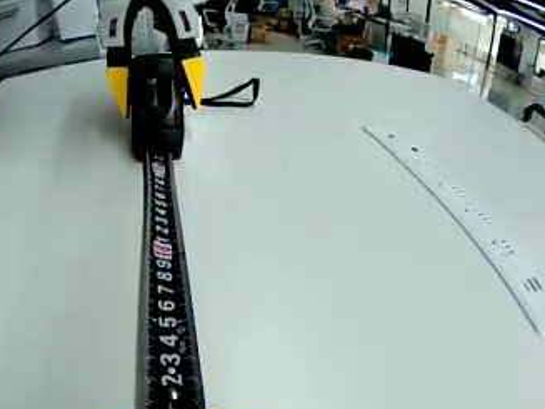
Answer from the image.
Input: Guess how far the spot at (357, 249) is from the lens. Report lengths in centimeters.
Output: 22.7 cm
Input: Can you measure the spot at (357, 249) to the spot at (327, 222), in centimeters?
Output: 3.0 cm
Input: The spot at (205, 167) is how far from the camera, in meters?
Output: 0.286 m
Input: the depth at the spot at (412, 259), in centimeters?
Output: 22.8 cm
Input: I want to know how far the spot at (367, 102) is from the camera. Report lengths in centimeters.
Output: 50.6 cm
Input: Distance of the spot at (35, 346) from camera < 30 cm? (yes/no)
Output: Yes
